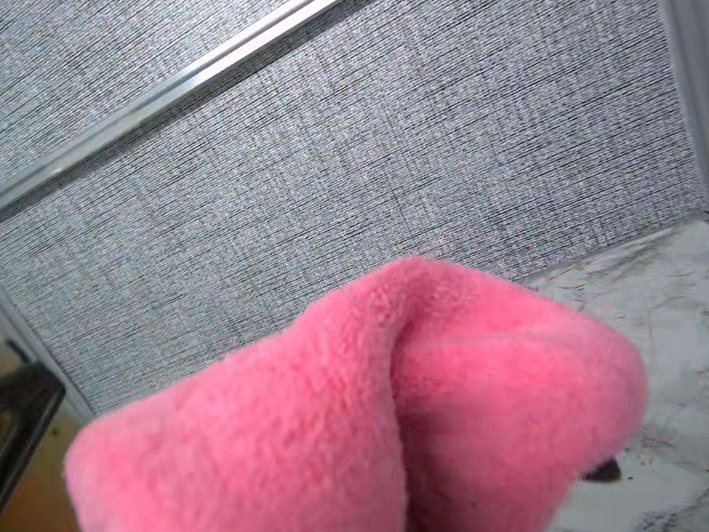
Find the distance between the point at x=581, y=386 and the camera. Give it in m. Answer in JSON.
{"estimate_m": 0.082}
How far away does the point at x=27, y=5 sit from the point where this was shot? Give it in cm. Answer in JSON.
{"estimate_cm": 54.7}
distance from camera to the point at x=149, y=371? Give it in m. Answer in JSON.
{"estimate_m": 0.798}
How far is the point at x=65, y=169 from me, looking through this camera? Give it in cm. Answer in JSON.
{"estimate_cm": 62.8}
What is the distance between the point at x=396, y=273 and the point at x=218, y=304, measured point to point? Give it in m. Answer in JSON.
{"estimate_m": 0.680}
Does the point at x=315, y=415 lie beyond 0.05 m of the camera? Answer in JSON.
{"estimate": true}
